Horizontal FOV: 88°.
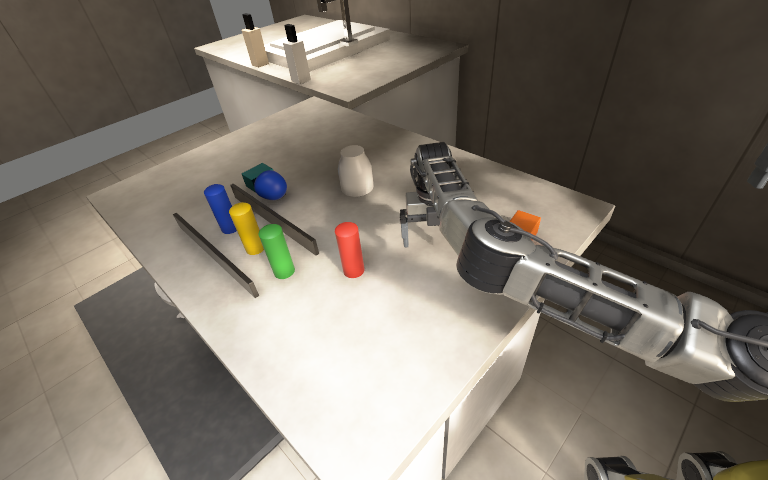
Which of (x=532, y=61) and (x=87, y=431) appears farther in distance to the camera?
(x=532, y=61)

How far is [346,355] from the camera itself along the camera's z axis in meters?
0.78

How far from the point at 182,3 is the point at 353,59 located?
9.757ft

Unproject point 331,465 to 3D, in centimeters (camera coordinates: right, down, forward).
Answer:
(-8.4, 36.3, 63.5)

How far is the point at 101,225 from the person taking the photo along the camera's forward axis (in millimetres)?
2714

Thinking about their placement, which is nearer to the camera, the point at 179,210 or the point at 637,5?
the point at 179,210

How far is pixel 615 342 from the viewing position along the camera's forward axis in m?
0.48

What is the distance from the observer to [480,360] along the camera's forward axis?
75.2cm

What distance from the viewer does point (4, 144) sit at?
3.47m

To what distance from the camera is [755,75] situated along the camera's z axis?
147.4 cm

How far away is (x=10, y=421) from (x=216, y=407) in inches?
35.83

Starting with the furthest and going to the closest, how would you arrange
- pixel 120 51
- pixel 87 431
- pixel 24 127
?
1. pixel 120 51
2. pixel 24 127
3. pixel 87 431

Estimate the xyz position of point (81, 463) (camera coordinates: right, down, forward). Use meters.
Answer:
(-1.188, 0.878, 1.552)

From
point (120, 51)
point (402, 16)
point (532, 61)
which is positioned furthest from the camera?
point (120, 51)

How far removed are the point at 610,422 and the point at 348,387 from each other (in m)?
1.29

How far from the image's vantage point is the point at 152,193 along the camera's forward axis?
4.186 feet

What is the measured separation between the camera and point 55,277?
2.36 metres

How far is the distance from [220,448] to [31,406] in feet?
3.12

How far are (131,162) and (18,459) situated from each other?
2.44 meters

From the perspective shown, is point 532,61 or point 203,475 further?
point 532,61

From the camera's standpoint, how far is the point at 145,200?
4.097 ft

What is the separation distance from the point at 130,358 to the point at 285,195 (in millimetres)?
1324

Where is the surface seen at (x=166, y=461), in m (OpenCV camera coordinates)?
(-0.836, 0.851, 1.518)
